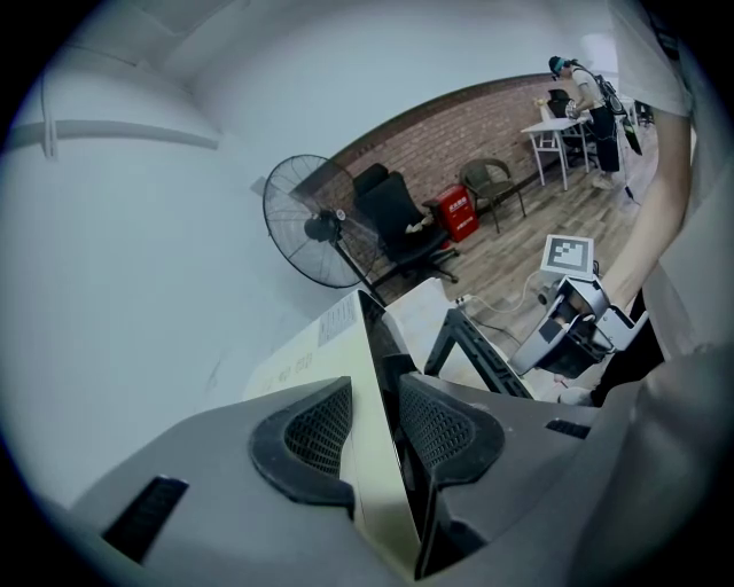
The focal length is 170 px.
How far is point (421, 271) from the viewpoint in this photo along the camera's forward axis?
1787 mm

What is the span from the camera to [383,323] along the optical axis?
15.2cm

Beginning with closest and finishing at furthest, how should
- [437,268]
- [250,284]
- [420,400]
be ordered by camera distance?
1. [420,400]
2. [250,284]
3. [437,268]

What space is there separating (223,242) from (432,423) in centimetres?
91.5

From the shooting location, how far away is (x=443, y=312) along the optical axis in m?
0.45

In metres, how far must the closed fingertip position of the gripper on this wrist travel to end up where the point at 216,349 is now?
0.54

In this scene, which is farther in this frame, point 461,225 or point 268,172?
point 461,225

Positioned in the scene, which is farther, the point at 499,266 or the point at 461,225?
the point at 461,225

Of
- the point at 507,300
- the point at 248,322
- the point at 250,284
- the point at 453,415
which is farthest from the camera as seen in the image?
the point at 507,300

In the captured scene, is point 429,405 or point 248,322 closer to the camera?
point 429,405

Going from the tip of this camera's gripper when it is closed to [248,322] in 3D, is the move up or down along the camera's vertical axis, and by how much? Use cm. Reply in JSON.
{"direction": "down", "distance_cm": 5.3}

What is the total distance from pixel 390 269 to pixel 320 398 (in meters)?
1.96

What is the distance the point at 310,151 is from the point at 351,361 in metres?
1.63

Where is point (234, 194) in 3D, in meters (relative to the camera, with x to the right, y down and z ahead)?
(-0.866, -0.638, 0.849)

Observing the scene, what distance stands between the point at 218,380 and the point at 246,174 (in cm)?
154.5

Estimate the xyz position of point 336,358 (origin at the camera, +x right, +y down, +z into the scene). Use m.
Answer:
(-0.025, 0.048, 0.123)

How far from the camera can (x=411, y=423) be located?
0.09 meters

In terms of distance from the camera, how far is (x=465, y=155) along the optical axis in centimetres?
141.1

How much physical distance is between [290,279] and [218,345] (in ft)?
2.00

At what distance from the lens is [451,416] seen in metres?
0.06

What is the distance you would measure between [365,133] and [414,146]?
524 millimetres

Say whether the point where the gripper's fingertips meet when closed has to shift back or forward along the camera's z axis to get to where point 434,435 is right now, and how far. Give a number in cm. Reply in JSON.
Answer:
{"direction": "back", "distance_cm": 4.1}

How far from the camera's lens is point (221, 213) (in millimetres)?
674

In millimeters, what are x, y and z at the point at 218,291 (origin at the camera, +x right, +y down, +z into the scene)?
(-530, -6, 493)

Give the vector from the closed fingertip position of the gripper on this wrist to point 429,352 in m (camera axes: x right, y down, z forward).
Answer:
(0.136, 0.089, 0.283)

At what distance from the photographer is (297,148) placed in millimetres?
1083

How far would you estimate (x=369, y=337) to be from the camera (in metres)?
0.12
